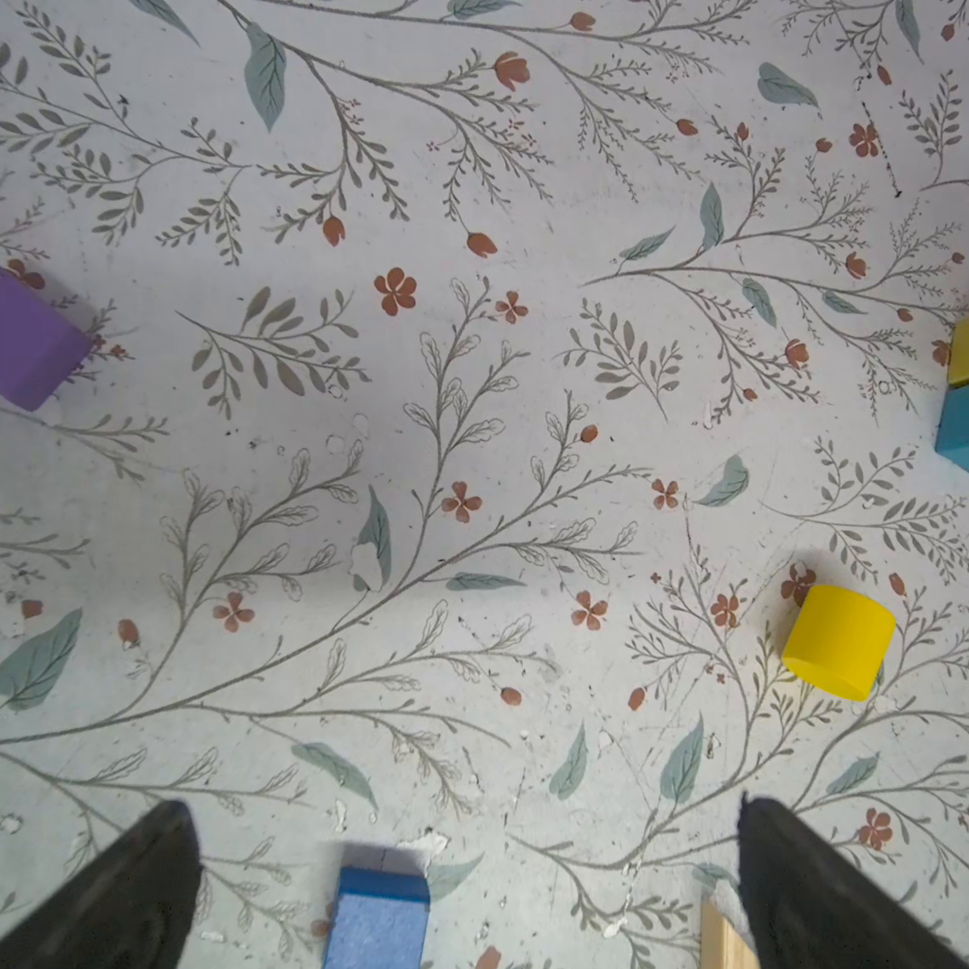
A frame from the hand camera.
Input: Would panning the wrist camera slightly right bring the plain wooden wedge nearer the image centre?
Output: yes
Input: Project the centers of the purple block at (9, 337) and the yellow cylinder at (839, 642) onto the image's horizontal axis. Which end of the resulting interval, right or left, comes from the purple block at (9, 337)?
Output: left
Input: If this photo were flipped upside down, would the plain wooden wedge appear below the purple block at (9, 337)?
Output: no
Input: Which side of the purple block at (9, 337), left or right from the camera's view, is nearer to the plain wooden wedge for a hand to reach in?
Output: right
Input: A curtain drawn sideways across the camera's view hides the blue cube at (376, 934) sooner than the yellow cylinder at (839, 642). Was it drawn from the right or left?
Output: left
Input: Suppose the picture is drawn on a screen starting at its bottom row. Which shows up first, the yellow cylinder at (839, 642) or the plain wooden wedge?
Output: the plain wooden wedge
